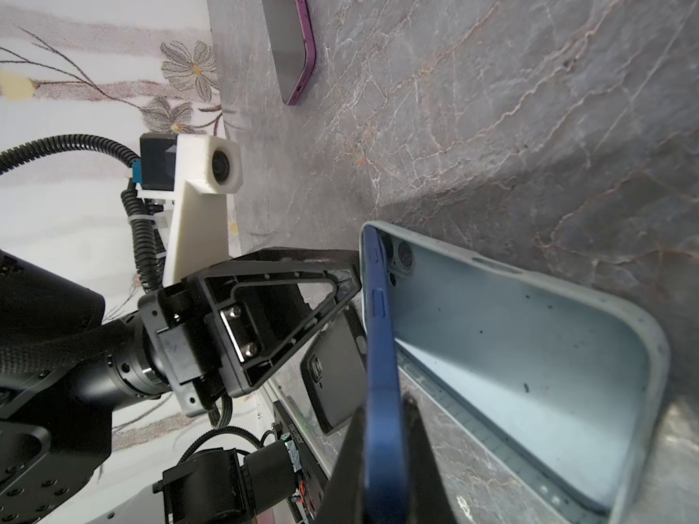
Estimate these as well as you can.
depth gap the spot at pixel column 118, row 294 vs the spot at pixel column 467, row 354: 48.5 centimetres
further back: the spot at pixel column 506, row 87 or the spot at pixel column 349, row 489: the spot at pixel column 506, row 87
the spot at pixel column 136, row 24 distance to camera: 57.9 centimetres
